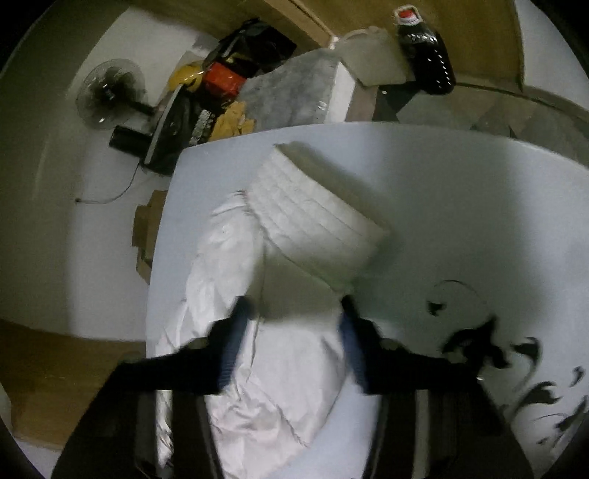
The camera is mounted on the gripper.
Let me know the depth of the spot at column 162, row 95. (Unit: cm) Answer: The camera is 103.6 centimeters from the spot at column 162, row 95.
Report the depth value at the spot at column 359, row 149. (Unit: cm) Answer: I'd say 13.7 centimeters.
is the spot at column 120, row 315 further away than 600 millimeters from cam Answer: Yes.
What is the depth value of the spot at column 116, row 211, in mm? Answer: Looks like 1214 millimeters.
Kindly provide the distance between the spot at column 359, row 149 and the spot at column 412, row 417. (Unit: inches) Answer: Looks like 5.8 inches.
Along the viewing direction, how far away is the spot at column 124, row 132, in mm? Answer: Looks like 864 millimeters.
